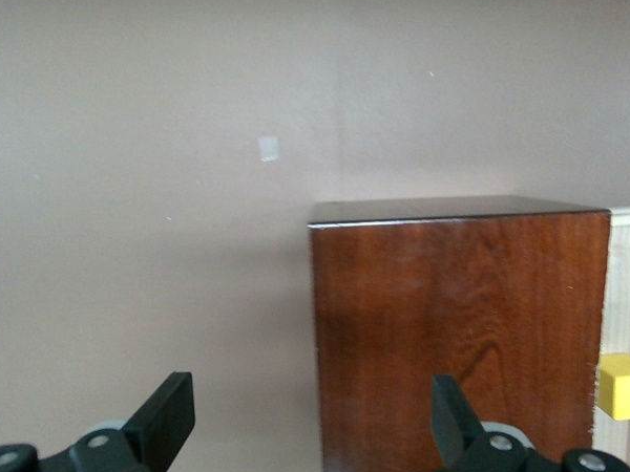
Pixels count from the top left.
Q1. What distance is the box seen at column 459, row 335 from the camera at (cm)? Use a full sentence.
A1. The box seen at column 459, row 335 lies at roughly 35 cm from the camera.

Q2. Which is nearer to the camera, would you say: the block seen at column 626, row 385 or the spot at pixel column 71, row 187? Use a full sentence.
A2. Between the block seen at column 626, row 385 and the spot at pixel column 71, row 187, the lens is nearest to the block seen at column 626, row 385.

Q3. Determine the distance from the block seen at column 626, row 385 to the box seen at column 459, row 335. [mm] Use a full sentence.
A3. As the crow flies, the block seen at column 626, row 385 to the box seen at column 459, row 335 is 203 mm.

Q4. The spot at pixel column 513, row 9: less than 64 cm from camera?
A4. Yes.

